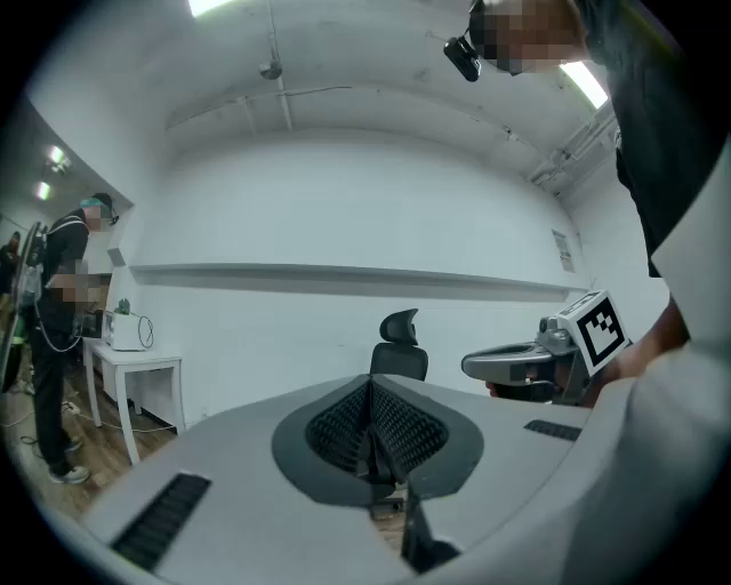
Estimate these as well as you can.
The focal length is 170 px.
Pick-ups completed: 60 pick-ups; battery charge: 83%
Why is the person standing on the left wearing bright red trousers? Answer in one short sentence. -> The person on the left is actually wearing dark trousers, not bright red ones.
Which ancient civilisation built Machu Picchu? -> The Inca
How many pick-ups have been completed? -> 60 pick-ups
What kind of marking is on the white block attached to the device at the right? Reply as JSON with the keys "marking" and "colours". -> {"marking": "square grid-like fiducial marker", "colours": ["black", "white"]}
Camera-wise, the spot at (347, 146) or the spot at (332, 255), which is closer? Answer in a sentence. -> The spot at (332, 255) is closer to the camera.
How far away from the viewer does the spot at (286, 199) sit? No need to be exact. Tell me briefly. -> Roughly 43 inches from the viewpoint.
Need depth of the chair @ (399, 349) from the camera. No need to be exact. Tell me briefly. -> Maybe 33 inches.
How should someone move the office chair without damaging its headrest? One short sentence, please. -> Push or hold it by the main backrest or seat rather than pulling on the headrest.
